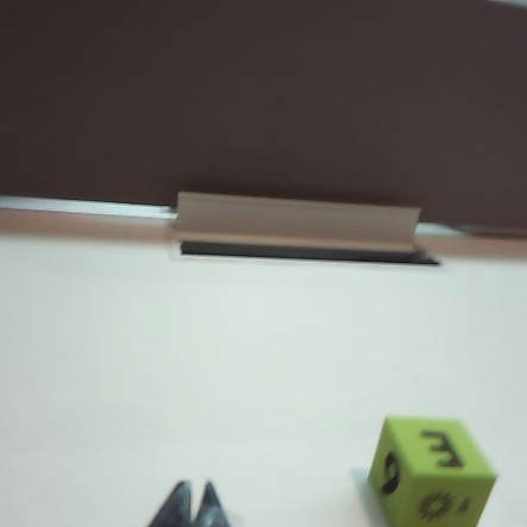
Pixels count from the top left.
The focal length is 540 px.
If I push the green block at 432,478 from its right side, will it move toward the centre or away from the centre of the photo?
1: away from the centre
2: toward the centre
2
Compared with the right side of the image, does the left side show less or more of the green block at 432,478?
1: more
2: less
2
